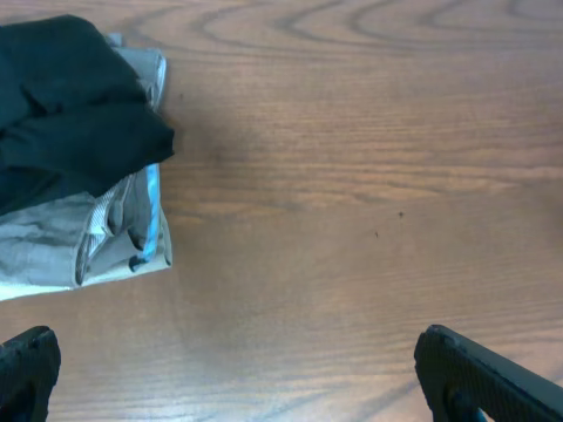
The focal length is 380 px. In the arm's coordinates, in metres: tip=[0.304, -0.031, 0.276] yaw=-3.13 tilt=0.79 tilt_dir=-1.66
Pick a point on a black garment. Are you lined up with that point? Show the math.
Black garment: pixel (11, 123)
Spot straight below the gripper: (207, 343)
Error right in the image ~ -0.142 m
Error up in the image ~ 0.140 m
Image right, in the arm's axes = (cos(yaw), sin(yaw)) = (cos(-3.13), sin(-3.13)) = (-1.000, -0.012)
Image up, in the arm's axes = (-sin(yaw), cos(yaw)) = (0.012, -1.000)
Move = error right * image right + error up * image up = -0.142 * (-1.000, -0.012) + 0.140 * (0.012, -1.000) = (0.144, -0.138) m
New position = tip + move = (0.304, -0.031) + (0.144, -0.138) = (0.448, -0.169) m
Distance to move = sqrt(0.144**2 + (-0.138)**2) = 0.199 m
Lined up (within 0.02 m)? 0.199 >= 0.02, so no
